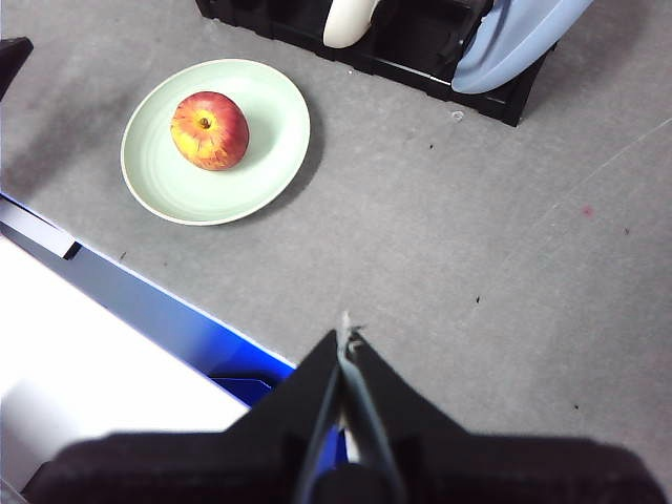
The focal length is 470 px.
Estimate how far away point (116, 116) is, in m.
0.540
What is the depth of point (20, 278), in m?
0.482
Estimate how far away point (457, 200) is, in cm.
45.8
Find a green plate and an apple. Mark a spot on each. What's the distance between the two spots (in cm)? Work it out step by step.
Green plate: at (183, 193), depth ≈ 48.7 cm
Apple: at (208, 125), depth ≈ 45.2 cm
Offset across the image ≈ 7.1 cm
Depth offset = 48.7 − 45.2 = 3.5 cm
Total distance = √(offset across the image² + depth offset²) = √(7.1² + 3.5²) = 7.9 cm
